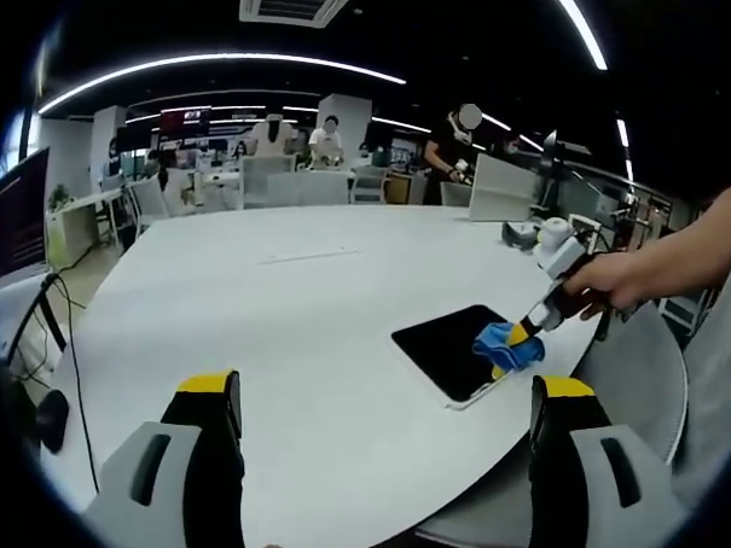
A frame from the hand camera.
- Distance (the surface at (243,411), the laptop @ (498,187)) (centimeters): 148.2
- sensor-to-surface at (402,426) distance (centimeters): 24.9
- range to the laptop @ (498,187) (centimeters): 124.0
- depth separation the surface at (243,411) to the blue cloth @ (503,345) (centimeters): 8.7
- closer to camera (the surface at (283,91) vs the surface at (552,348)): surface at (552,348)
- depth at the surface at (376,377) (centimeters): 32.0
